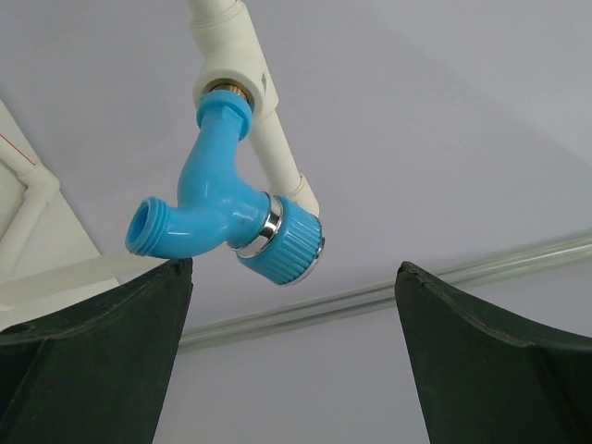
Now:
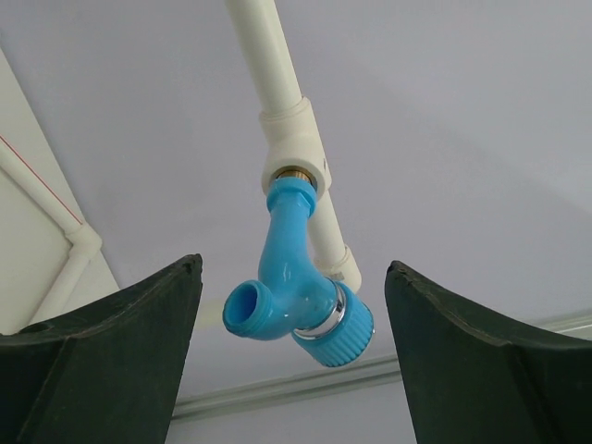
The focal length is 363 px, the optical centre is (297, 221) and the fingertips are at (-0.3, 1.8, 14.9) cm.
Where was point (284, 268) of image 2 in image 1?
[205, 185]
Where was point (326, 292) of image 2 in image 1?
[255, 205]
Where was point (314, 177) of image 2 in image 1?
[249, 91]
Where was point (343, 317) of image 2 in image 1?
[279, 229]
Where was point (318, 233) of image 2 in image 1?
[268, 158]
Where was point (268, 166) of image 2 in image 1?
[199, 79]
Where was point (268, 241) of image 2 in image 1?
[190, 158]
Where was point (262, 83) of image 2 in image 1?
out of view
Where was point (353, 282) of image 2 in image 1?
[310, 211]
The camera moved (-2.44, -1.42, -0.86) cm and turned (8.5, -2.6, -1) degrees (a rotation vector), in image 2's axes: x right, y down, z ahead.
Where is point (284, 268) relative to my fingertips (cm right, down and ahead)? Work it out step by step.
Match in image 1: (205, 185)
Lens distortion: small
Corrected for the turn = (205, 185) rotated by (-8.5, 2.6, 1) degrees = (223, 238)
Shift in x = 223 - 284 = -61 px
Pixels from centre = 223 - 297 = -74 px
Depth = (focal length * move right - pixels from centre * move ahead) / shift = (363 * (-2.44) - (-74) * (-0.86)) / (-61) = (-885.72 - 63.64) / (-61) = -949.36 / (-61) = 15.6 cm
Right of the camera = (x - centre x) * depth / focal length = (284 - 297) * 15.6 / 363 = -0.6 cm
Down from the camera = (y - centre y) * depth / focal length = (268 - 221) * 15.6 / 363 = 2.0 cm
From the fingertips = (right, down, depth) - fingertips = (-0.6, 2.0, 15.6) - (-0.3, 1.8, 14.9) = (-0.3, 0.2, 0.7) cm
Is that point where the fingertips would close? yes
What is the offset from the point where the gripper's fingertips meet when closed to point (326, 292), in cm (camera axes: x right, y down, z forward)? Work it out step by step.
Match in image 1: (255, 205)
Lens distortion: small
Corrected for the turn = (255, 205) rotated by (-8.5, 2.6, 1) degrees = (271, 258)
Shift in x = 271 - 326 = -55 px
Pixels from centre = 271 - 297 = -26 px
Depth = (focal length * move right - pixels from centre * move ahead) / shift = (363 * (-2.44) - (-26) * (-0.86)) / (-55) = (-885.72 - 22.36) / (-55) = -908.08 / (-55) = 16.5 cm
Right of the camera = (x - centre x) * depth / focal length = (326 - 297) * 16.5 / 363 = 1.3 cm
Down from the camera = (y - centre y) * depth / focal length = (292 - 221) * 16.5 / 363 = 3.2 cm
From the fingertips = (right, down, depth) - fingertips = (1.3, 3.2, 16.5) - (-0.3, 1.8, 14.9) = (1.6, 1.4, 1.6) cm
Is that point where the fingertips would close? no
